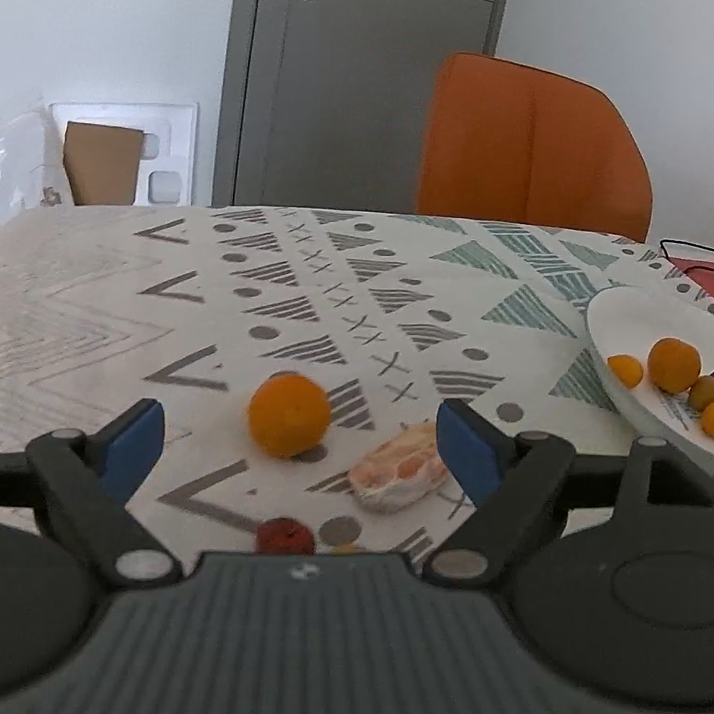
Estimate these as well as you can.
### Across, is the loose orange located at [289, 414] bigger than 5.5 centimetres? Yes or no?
No.

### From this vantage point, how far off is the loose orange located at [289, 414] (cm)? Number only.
23.9

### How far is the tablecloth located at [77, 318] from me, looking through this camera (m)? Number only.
0.313

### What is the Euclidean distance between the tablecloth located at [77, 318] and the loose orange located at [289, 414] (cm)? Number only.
15.7

